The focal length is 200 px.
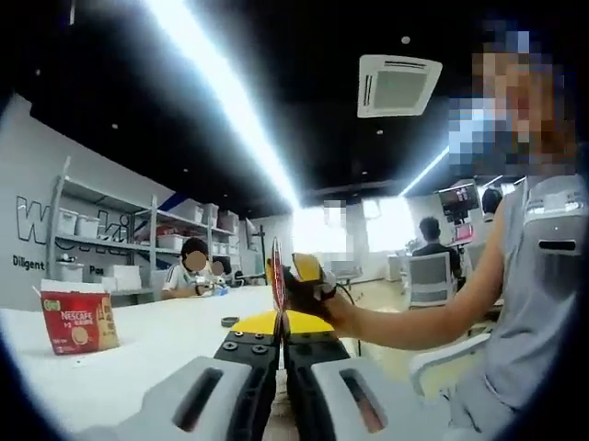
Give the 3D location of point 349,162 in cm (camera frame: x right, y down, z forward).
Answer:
(129.2, -128.1, 382.6)

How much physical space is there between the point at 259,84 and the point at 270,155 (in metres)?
1.325

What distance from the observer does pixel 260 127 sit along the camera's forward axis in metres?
2.550

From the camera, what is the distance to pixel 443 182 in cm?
431.1

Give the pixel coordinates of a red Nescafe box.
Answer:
(77, 322)

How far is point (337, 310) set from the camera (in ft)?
0.944

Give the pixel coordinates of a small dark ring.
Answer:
[229,322]

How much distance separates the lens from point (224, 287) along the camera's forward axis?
1629mm

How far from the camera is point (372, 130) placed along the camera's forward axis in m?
2.726

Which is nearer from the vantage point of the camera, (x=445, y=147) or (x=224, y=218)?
(x=445, y=147)

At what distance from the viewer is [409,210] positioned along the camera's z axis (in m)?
4.985

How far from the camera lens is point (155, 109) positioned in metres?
1.626

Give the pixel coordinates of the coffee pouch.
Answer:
(276,276)

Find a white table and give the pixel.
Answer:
[138,354]

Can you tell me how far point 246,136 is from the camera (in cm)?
266.3

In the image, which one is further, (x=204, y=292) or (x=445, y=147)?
(x=445, y=147)

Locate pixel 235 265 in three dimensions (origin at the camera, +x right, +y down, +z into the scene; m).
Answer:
(-1.371, 1.096, 4.815)

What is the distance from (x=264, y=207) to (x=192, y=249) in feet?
14.575

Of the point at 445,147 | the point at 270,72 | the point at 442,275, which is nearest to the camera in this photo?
the point at 442,275

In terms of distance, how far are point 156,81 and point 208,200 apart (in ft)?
11.577

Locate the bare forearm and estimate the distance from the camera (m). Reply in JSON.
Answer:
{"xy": [413, 323], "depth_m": 0.260}

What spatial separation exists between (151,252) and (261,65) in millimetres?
2592
